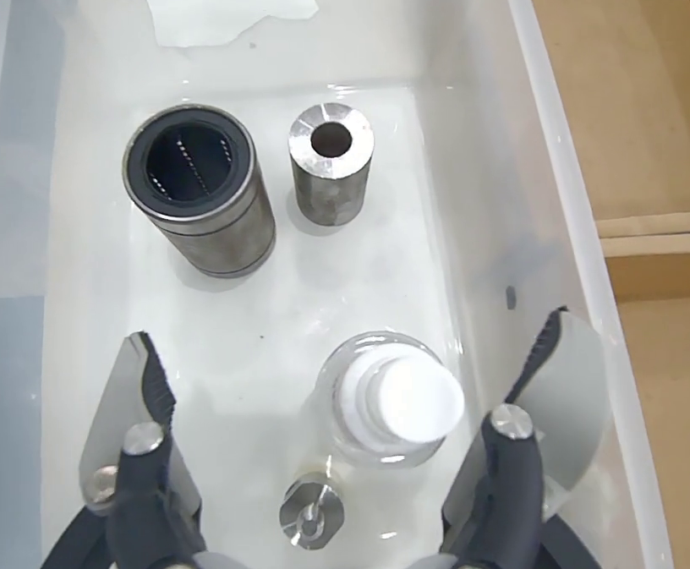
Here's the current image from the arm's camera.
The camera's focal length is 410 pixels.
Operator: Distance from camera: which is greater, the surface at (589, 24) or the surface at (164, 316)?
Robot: the surface at (589, 24)
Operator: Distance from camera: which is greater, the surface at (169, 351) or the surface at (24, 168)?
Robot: the surface at (169, 351)
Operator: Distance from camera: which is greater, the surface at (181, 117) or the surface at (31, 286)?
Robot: the surface at (181, 117)
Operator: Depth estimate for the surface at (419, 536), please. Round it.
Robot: 18 centimetres
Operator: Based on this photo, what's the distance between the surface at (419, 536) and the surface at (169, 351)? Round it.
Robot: 16 centimetres
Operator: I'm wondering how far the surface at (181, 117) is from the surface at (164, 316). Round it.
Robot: 10 centimetres
